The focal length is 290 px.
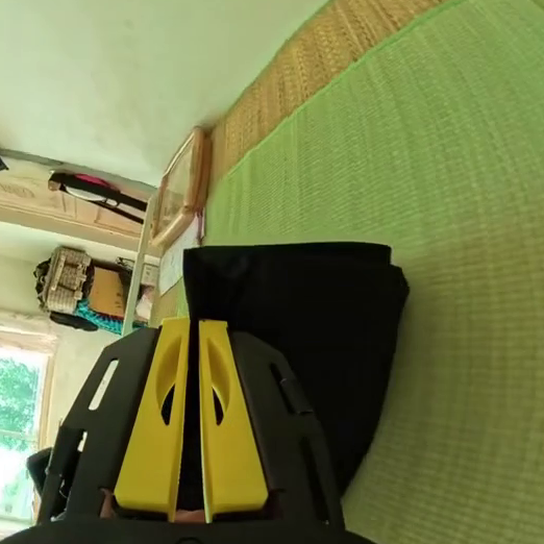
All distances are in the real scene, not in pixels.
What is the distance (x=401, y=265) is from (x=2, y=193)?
2539 millimetres

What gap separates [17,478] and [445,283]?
492.1 cm

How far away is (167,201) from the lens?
1271 mm

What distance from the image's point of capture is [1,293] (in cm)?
253.2

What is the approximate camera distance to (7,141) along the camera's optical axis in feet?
3.471

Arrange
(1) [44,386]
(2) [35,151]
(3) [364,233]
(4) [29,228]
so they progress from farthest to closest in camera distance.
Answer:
(1) [44,386]
(4) [29,228]
(2) [35,151]
(3) [364,233]

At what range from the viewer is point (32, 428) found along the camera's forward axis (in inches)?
101.10

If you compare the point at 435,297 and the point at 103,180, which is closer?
the point at 435,297

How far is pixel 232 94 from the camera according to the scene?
1027 millimetres

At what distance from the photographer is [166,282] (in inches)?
46.49

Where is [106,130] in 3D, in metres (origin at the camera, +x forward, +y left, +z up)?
(1.154, 0.712, 0.695)

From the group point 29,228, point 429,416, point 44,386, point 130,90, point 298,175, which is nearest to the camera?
point 429,416

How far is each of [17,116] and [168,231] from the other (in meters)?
0.958

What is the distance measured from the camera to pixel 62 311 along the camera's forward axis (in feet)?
8.165

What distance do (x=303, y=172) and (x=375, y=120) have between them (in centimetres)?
19.4

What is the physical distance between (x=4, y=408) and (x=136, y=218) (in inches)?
131.36

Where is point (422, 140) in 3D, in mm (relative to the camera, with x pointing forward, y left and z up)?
(413, -236, 203)

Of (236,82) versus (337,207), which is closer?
(337,207)

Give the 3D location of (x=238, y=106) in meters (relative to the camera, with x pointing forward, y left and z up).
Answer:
(1.023, 0.093, 0.617)

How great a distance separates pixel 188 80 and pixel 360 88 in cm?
71.0

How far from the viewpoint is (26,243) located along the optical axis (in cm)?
233.7

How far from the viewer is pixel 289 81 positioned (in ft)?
2.513

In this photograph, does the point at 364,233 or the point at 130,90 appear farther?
the point at 130,90
